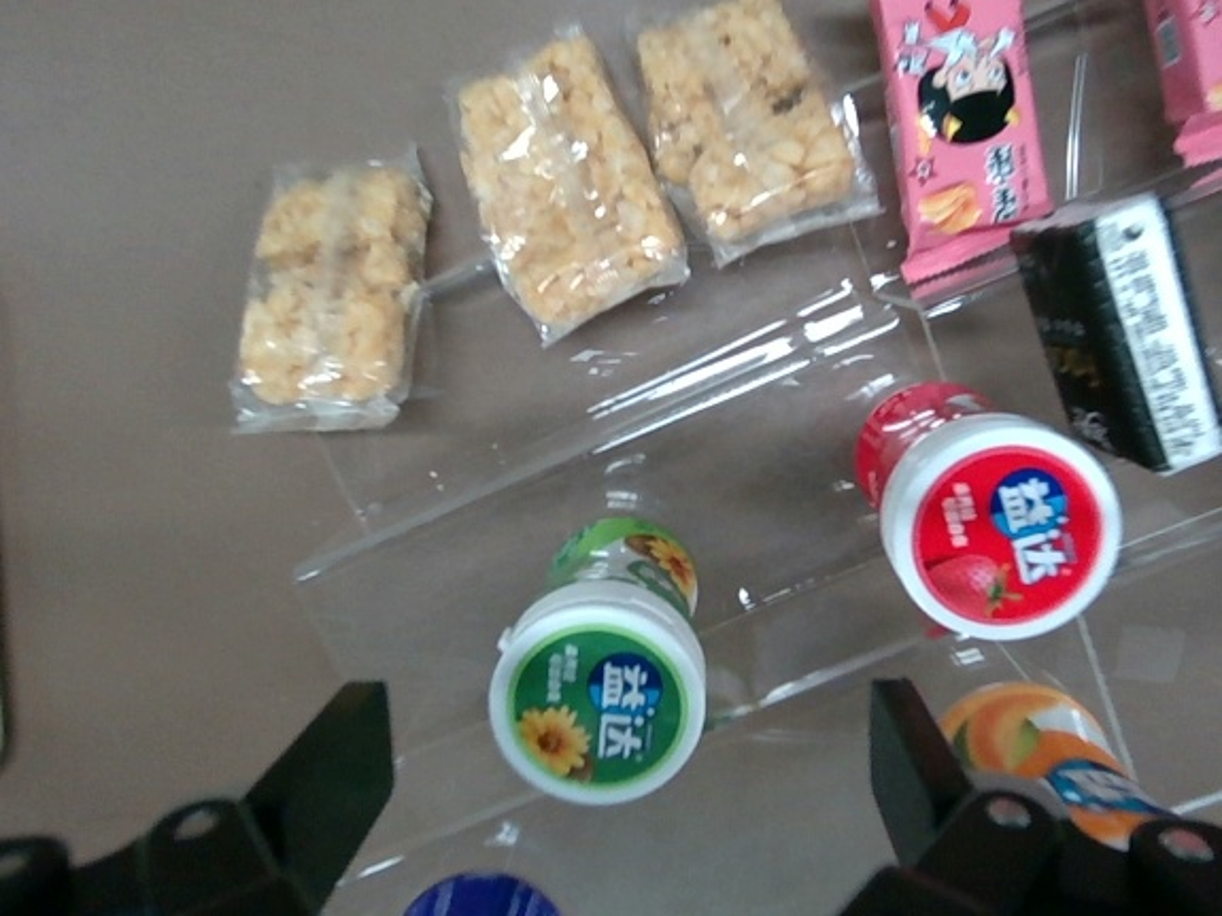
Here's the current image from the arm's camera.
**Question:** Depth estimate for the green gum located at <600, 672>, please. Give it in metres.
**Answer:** 0.204 metres

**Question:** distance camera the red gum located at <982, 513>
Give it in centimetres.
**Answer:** 19.6 centimetres

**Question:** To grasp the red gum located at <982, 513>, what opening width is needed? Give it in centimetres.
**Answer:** 5.4 centimetres

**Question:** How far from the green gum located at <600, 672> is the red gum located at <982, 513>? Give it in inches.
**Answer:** 4.0 inches

